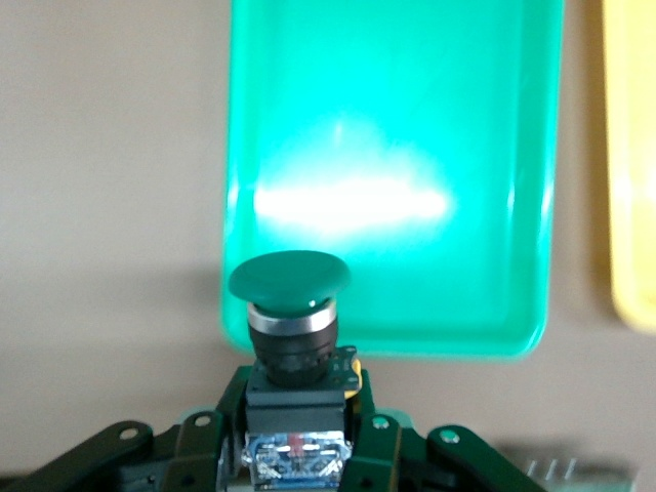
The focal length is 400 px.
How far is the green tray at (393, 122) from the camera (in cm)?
30.6
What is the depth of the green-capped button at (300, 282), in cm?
13.2
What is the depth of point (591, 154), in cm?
32.8
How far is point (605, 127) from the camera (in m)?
0.327
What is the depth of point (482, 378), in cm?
33.0
